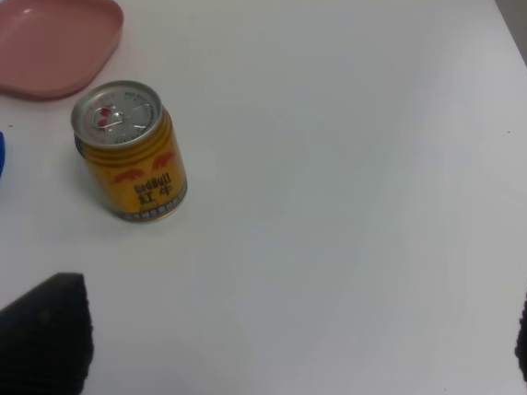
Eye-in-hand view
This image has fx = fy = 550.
**Question:** Please report the left/right offset of the can from the gripper. (Unit: centimeters)
**Answer:** 11.0cm to the left, more or less.

**Question:** How far away along the pointing direction is the can from the gripper fingertips, in centimeters?
**Answer:** Something like 24.9cm.

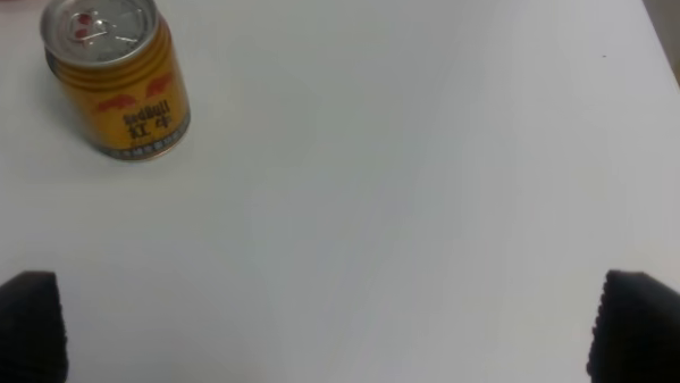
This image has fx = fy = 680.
**Question:** Please report the left/right offset of the gold can from the gripper. (Unit: centimeters)
**Answer:** 10.1cm to the left, more or less.

**Question:** How far away along the pointing direction is the gold can from the gripper fingertips, in centimeters?
**Answer:** Something like 24.2cm.

